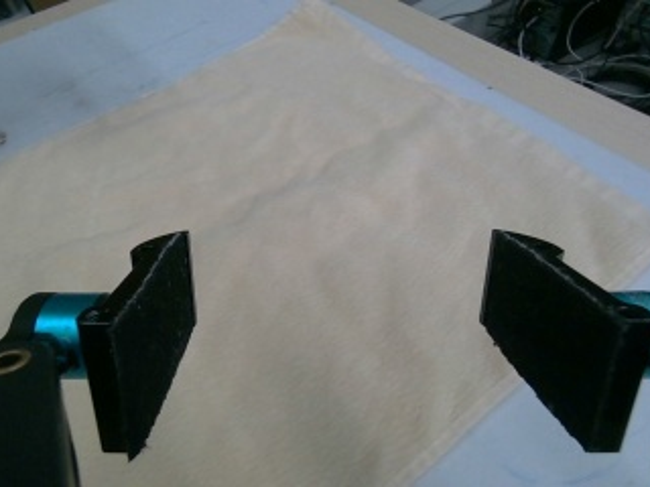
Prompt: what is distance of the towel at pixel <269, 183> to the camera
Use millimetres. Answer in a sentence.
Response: The camera sees the towel at pixel <269, 183> at a depth of 296 mm.

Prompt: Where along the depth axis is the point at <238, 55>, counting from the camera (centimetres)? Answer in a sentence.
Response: Along the camera's viewing axis, the point at <238, 55> is 39.7 cm out.

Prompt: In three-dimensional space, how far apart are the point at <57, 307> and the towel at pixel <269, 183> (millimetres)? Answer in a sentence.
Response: The 3D distance between the point at <57, 307> and the towel at pixel <269, 183> comes to 229 mm.

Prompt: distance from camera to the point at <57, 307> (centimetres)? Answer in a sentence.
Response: The distance from the camera to the point at <57, 307> is 7.4 cm.

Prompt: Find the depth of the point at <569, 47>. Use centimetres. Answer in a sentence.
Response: The point at <569, 47> appears at a camera distance of 146.5 cm.

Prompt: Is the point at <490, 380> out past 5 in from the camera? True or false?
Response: true

